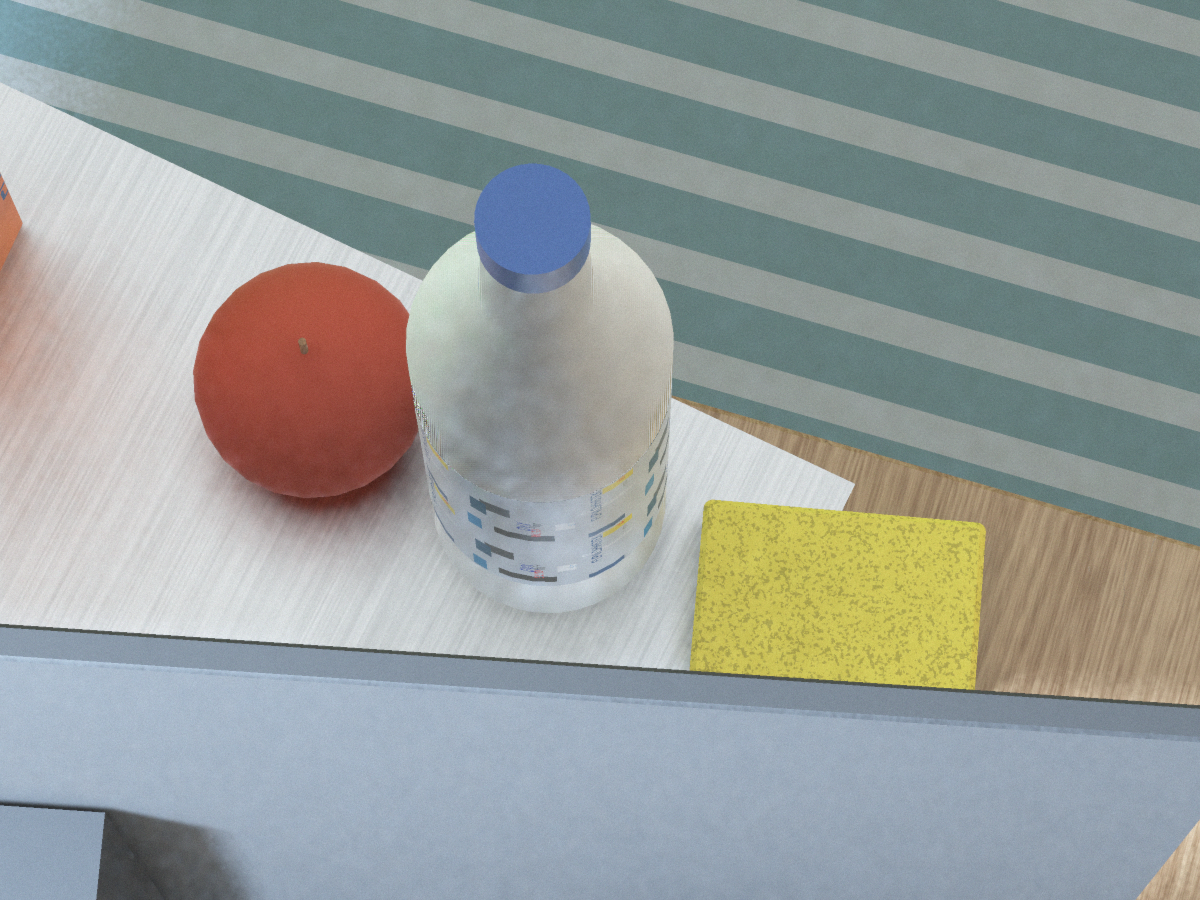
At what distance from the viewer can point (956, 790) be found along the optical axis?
97.3cm

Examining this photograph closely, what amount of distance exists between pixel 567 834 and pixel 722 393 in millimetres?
1276

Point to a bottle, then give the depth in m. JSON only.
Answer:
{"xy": [543, 397], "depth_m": 1.171}

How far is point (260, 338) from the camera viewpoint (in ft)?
4.366

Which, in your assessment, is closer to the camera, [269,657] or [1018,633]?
[269,657]

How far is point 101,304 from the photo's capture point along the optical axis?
1.404m

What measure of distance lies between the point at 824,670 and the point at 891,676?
2.1cm

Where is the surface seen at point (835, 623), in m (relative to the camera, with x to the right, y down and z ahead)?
(0.075, 0.055, 1.351)

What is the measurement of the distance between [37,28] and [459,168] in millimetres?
252

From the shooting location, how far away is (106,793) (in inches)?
41.69

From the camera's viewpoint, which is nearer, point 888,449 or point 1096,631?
point 1096,631

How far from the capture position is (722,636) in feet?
4.430

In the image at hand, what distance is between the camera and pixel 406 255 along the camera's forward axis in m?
2.358

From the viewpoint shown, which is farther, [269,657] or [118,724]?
[118,724]

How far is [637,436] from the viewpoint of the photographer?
1.207 m

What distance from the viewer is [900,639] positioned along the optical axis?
1.350 metres

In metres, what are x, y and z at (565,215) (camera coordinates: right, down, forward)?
(-0.009, -0.060, 1.096)

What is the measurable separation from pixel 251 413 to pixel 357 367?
0.119ft
